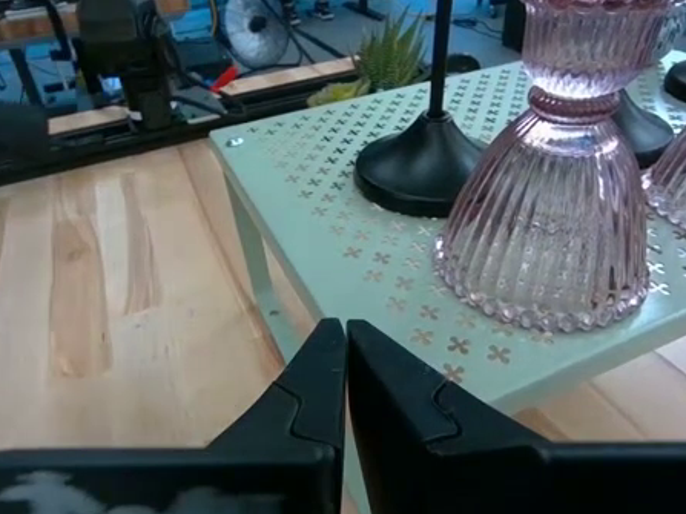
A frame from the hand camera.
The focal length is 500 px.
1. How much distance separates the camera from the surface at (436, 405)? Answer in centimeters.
6.8 centimeters
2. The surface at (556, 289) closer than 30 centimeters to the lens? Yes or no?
yes
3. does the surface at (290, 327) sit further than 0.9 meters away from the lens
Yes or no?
no
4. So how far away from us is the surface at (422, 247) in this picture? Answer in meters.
0.192 meters
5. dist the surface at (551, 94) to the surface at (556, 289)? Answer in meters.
0.056 meters
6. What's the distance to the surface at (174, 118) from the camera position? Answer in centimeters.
60.2 centimeters
